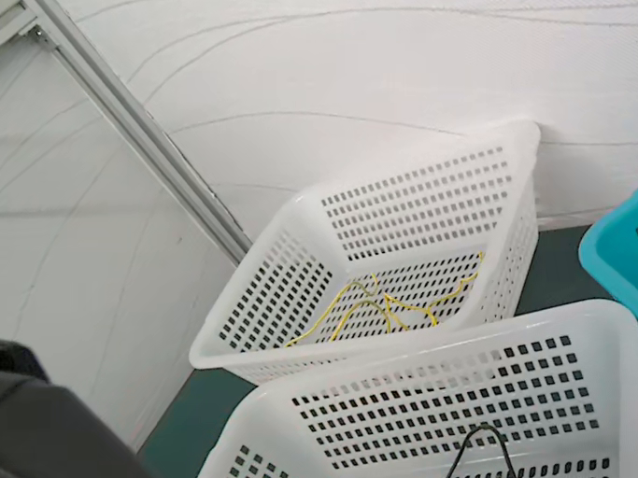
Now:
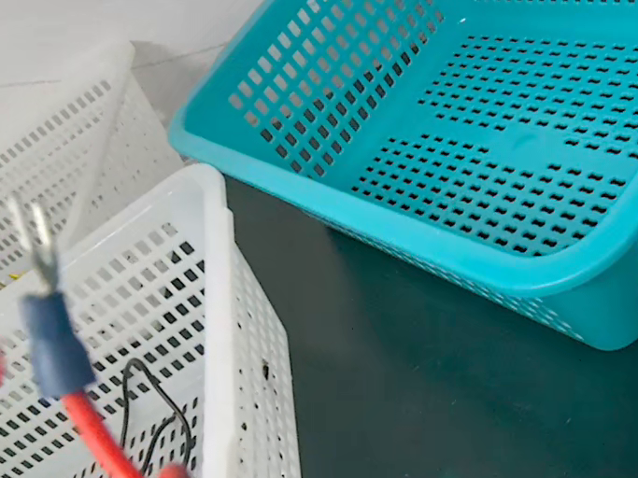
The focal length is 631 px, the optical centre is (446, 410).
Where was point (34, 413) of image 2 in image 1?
[388, 428]
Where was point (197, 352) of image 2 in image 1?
[535, 433]
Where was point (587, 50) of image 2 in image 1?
out of view
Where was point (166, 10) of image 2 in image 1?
[578, 105]
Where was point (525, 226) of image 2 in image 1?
out of view
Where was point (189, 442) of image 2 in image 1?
out of view
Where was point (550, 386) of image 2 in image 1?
out of view
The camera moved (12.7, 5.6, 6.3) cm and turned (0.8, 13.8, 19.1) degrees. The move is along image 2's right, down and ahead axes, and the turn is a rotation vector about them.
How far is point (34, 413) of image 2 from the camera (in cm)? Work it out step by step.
In image 1: (388, 428)
Lens distortion: small
With the camera's turn undone = (388, 428) rotated by (-0.8, -13.8, -19.1) degrees = (242, 483)
Shift in x = 242 − 34 = 208 px
Pixels from centre = 242 − 446 = -204 px
Depth = (focal length × move right − pixels from centre × move ahead) / shift = (631 × 12.7 − (-204) × 6.3) / 208 = (8013.7 − (-1285.2)) / 208 = 9298.9 / 208 = 44.7 cm
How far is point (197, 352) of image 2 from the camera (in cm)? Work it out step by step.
In image 1: (535, 433)
Lens distortion: small
With the camera's turn undone = (535, 433) rotated by (-0.8, -13.8, -19.1) degrees = (389, 436)
Shift in x = 389 − 197 = 192 px
Pixels from centre = 389 − 446 = -57 px
Depth = (focal length × move right − pixels from centre × move ahead) / shift = (631 × 12.7 − (-57) × 6.3) / 192 = (8013.7 − (-359.1)) / 192 = 8372.8 / 192 = 43.6 cm
